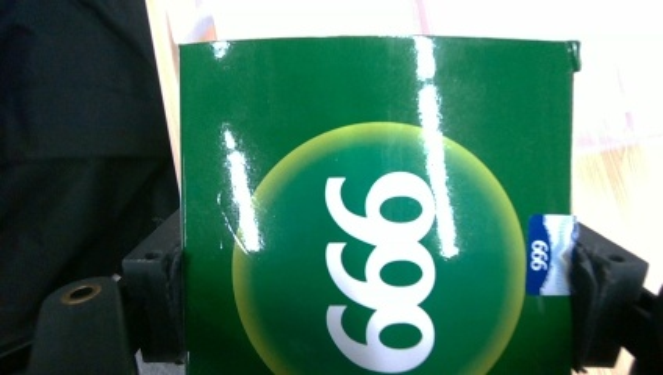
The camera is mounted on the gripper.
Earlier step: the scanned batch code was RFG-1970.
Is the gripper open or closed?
Open, around a box
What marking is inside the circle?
Three large white nines are printed inside the circle, turned on their side.
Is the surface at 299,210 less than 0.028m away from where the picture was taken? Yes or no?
No.
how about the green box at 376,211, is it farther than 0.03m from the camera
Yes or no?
Yes.
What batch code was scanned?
RFG-1970
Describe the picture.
A shiny green box with a yellow-edged circle and white digits sits between black gripper jaws, with dark fabric on the left and a bright, pale surface behind.
